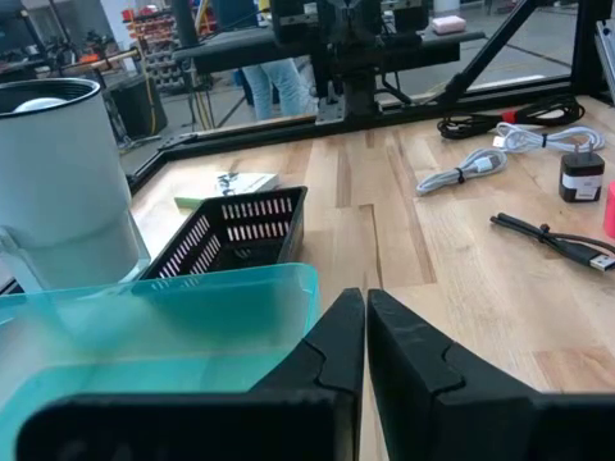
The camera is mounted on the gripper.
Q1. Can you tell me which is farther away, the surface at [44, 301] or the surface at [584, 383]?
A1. The surface at [44, 301] is the more distant one.

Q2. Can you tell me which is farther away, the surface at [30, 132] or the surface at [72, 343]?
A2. The surface at [72, 343] is the more distant one.

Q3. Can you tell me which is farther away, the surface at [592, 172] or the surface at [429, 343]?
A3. The surface at [592, 172] is the more distant one.

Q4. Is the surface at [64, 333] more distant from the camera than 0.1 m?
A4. yes

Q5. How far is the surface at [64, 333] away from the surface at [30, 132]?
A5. I'd say 0.158 m.

